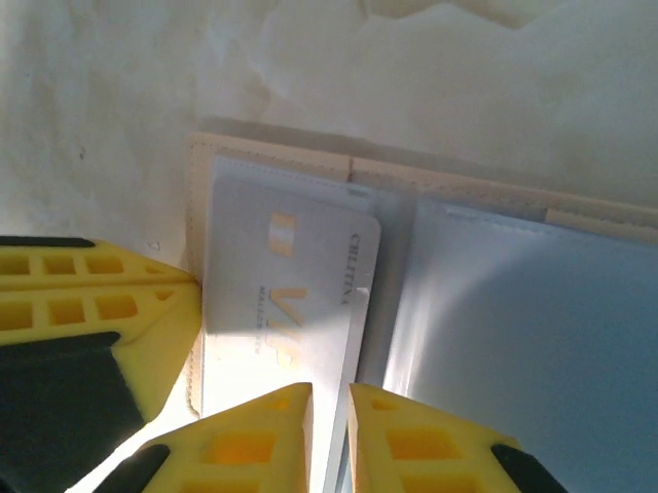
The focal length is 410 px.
How much distance lies between the point at (343, 304) and the point at (452, 253), point to point (centimeters)? Format: JSON
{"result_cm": 3.2}
How much farther from the viewer is the point at (169, 57) than the point at (311, 101) (centimeters)? Format: JSON
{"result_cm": 2.6}
Please determine how far apart the point at (311, 101) and the point at (330, 128) are. Report lengths in centimeters. Format: JSON
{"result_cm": 1.0}
Between the point at (286, 98) and the point at (169, 57), what's the distance (centimeters)? Format: JSON
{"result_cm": 5.2}
What's the distance from my viewpoint to the point at (343, 304) (centimeters)? Format: JSON
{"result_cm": 10.8}
